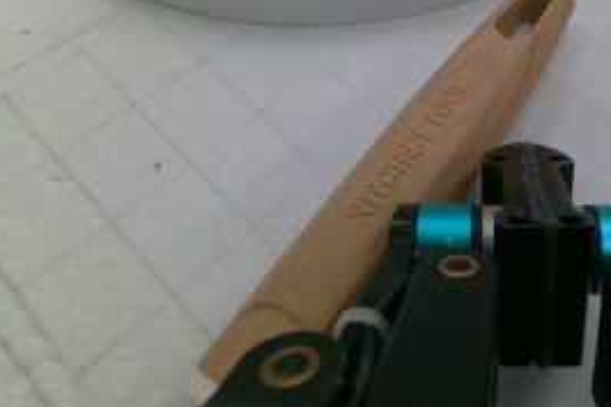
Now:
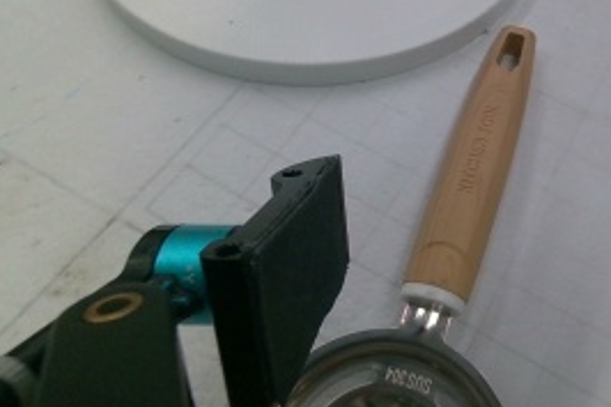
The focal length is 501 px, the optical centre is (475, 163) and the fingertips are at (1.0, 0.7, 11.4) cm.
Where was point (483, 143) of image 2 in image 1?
[422, 144]
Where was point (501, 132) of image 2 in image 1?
[463, 130]
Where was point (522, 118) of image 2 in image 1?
[516, 117]
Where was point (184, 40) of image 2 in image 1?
out of view
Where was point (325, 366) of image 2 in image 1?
out of view
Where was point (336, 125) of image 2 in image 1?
[238, 80]
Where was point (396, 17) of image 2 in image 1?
out of view
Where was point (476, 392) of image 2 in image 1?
out of view
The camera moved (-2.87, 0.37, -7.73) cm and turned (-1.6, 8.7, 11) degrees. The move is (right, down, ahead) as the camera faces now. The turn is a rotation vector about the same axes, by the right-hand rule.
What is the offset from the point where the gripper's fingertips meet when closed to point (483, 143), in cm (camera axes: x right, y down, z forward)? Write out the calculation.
Same point in image 1: (422, 144)
Lens distortion: small
Without the rotation = (422, 144) rotated by (1.6, -8.7, -11) degrees = (339, 148)
Disparity in x = 339 - 483 = -144 px
Pixels from centre = 339 - 475 = -136 px
Depth = (focal length * move right - pixels from centre * move ahead) / disparity = (501 * (-2.87) - (-136) * (-7.73)) / (-144) = (-1437.87 - 1051.28) / (-144) = -2489.15 / (-144) = 17.3 cm
Right of the camera = (x - centre x) * depth / focal length = (483 - 475) * 17.3 / 501 = 0.3 cm
Down from the camera = (y - centre y) * depth / focal length = (143 - 163) * 17.3 / 501 = -0.7 cm
Offset = (right, down, depth) - fingertips = (0.3, -0.7, 17.3) - (1.0, 0.7, 11.4) = (-0.7, -1.4, 5.9) cm
If I closed now, would that point be between the fingertips? no
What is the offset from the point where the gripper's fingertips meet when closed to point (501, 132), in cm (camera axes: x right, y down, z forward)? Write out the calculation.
Same point in image 1: (463, 130)
Lens distortion: small
Without the rotation = (463, 130) rotated by (1.6, -8.7, -11) degrees = (379, 126)
Disparity in x = 379 - 501 = -122 px
Pixels from centre = 379 - 475 = -96 px
Depth = (focal length * move right - pixels from centre * move ahead) / disparity = (501 * (-2.87) - (-96) * (-7.73)) / (-122) = (-1437.87 - 742.08) / (-122) = -2179.95 / (-122) = 17.9 cm
Right of the camera = (x - centre x) * depth / focal length = (501 - 475) * 17.9 / 501 = 0.9 cm
Down from the camera = (y - centre y) * depth / focal length = (132 - 163) * 17.9 / 501 = -1.1 cm
Offset = (right, down, depth) - fingertips = (0.9, -1.1, 17.9) - (1.0, 0.7, 11.4) = (-0.1, -1.8, 6.5) cm
If I closed now, would that point be between the fingertips? no
